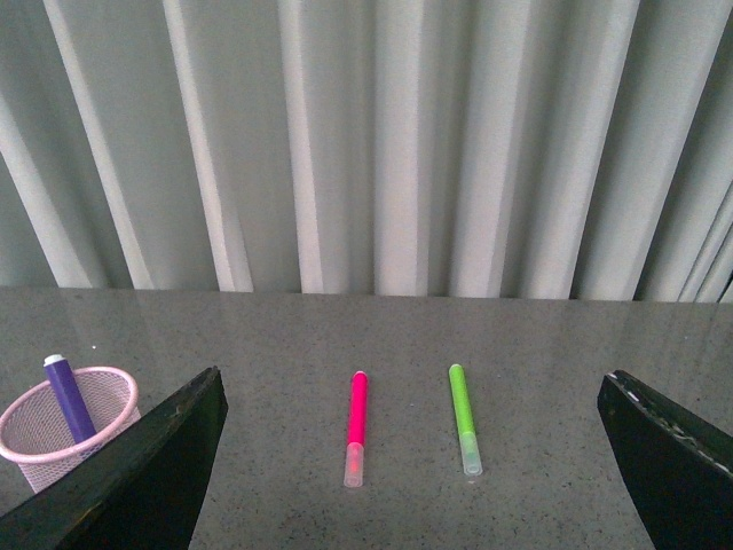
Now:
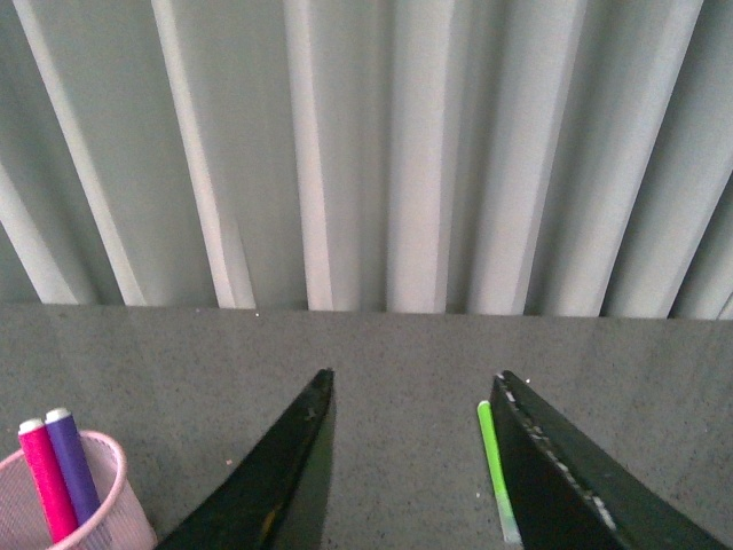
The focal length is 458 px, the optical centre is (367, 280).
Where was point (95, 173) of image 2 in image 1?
[112, 165]
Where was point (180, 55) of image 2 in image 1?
[189, 60]
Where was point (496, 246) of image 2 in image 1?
[471, 233]
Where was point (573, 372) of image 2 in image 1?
[539, 344]
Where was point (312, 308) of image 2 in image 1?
[304, 291]
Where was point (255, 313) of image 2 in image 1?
[253, 295]
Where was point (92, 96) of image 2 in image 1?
[111, 97]
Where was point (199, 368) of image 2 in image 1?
[201, 339]
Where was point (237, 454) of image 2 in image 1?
[232, 406]
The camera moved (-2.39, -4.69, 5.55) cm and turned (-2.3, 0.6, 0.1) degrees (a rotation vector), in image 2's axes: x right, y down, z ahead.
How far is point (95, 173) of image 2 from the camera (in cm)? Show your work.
In image 1: (112, 165)
Lens distortion: small
Without the rotation = (112, 165) rotated by (2.3, -0.6, -0.1) degrees = (103, 145)
Parallax in y = 145 - 173 = -28 px
Pixels from centre = 145 - 280 = -135 px
Depth = (focal length · move down - pixels from centre · move ahead) / parallax = (458 · (-4.69) - (-135) · 5.55) / (-28) = (-2148.02 - (-749.25)) / (-28) = -1398.77 / (-28) = 50.0 cm
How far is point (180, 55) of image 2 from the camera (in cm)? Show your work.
In image 1: (189, 60)
Lens distortion: small
Without the rotation = (189, 60) rotated by (2.3, -0.6, -0.1) degrees = (179, 36)
Parallax in y = 36 - 55 = -19 px
Pixels from centre = 36 - 280 = -244 px
Depth = (focal length · move down - pixels from centre · move ahead) / parallax = (458 · (-4.69) - (-244) · 5.55) / (-19) = (-2148.02 - (-1354.2)) / (-19) = -793.82 / (-19) = 41.8 cm
